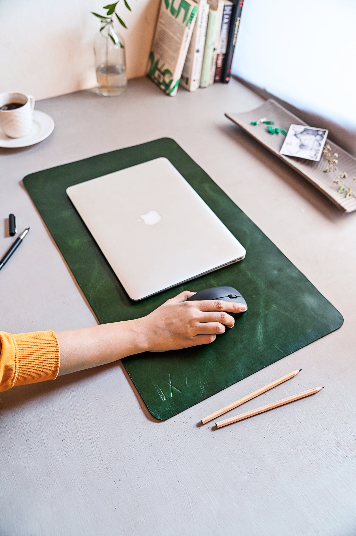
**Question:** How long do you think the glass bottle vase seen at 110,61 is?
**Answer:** about 16.5 cm

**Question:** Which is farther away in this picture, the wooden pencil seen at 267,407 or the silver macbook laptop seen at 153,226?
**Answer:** the silver macbook laptop

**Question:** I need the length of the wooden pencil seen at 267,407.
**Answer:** about 15.5 cm

